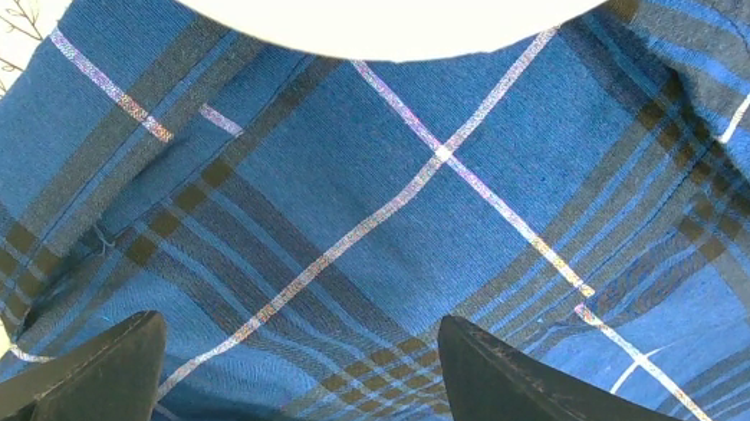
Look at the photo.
end effector lateral offset to the plaid cloth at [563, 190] (millimeters) = right by 75
the plaid cloth forward distance from tips along the gripper's pointing direction (millimeters) = 36
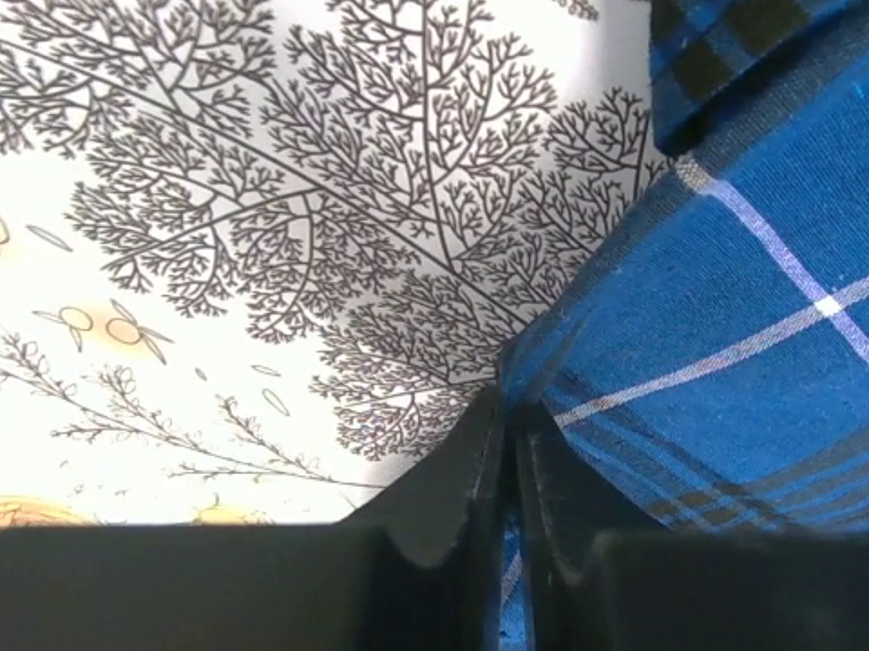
end effector lateral offset to the plaid cloth at [842, 330] (millimeters) = right by 61
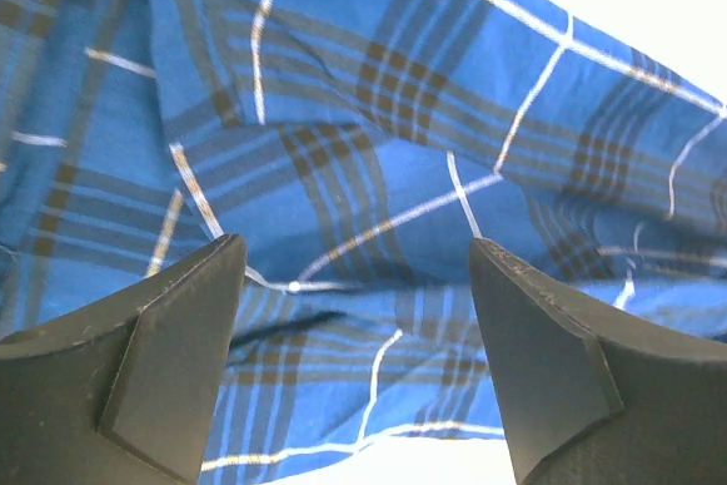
end effector lateral offset to the plaid cloth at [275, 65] (millimeters) = left by 30
